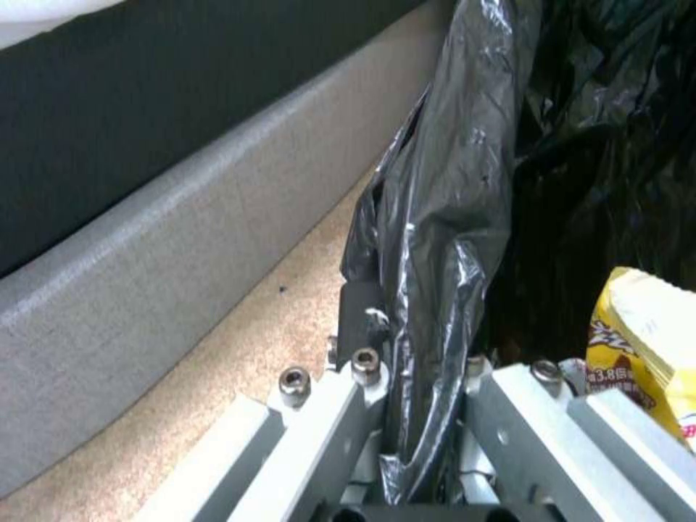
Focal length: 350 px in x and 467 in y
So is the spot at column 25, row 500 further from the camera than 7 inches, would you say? yes
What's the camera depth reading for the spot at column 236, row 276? 18.9 inches
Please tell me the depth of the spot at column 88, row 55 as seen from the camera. 11.1 inches
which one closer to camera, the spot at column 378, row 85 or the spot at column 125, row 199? the spot at column 125, row 199
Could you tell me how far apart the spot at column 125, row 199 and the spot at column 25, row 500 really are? 11.4 inches
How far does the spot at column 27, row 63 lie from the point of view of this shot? 10.3 inches
